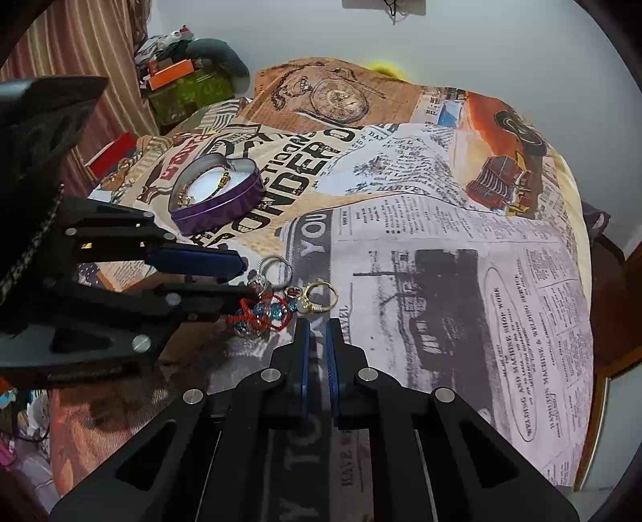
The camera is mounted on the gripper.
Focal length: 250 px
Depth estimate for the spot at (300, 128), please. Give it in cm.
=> 43.7 cm
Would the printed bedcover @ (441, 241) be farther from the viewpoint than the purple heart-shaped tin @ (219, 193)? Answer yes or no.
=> No
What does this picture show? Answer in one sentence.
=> Black gripper jaws reach over a newspaper-print cover where a small pile of jewellery lies near an open purple container, with a striped curtain and assorted items in the background.
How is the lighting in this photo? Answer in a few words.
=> Fairly soft, with darker edges
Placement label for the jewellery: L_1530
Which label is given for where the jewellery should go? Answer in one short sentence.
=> The jewellery should go to L_1530.
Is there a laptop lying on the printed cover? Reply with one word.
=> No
